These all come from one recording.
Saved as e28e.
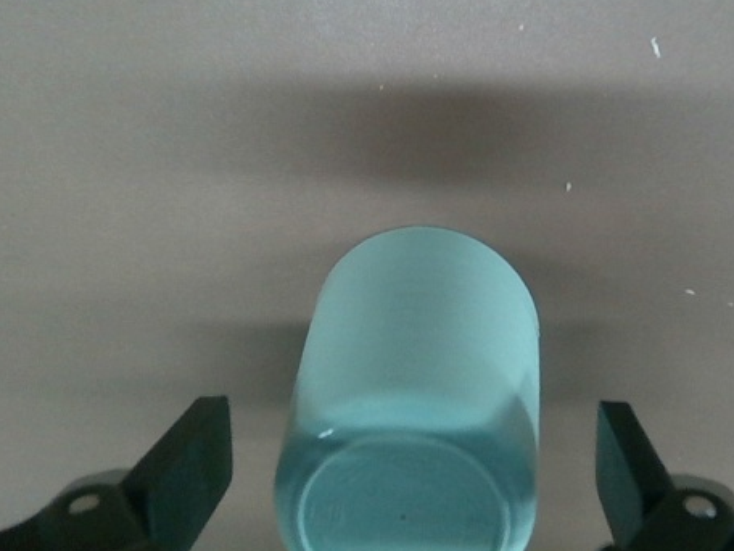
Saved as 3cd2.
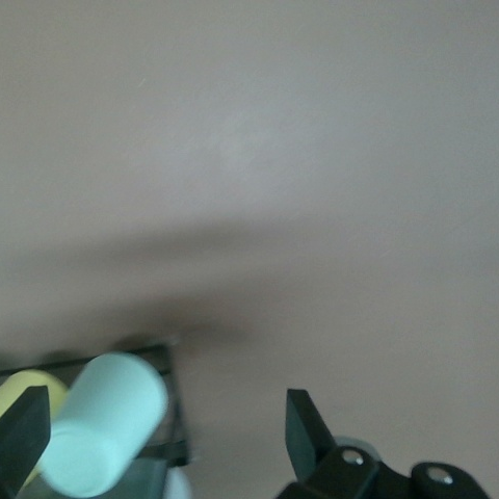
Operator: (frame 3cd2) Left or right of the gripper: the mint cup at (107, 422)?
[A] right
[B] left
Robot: B
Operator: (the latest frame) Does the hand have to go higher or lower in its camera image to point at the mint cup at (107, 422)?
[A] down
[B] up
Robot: A
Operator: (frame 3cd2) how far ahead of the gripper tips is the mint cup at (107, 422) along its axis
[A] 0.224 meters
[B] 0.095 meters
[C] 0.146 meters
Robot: B
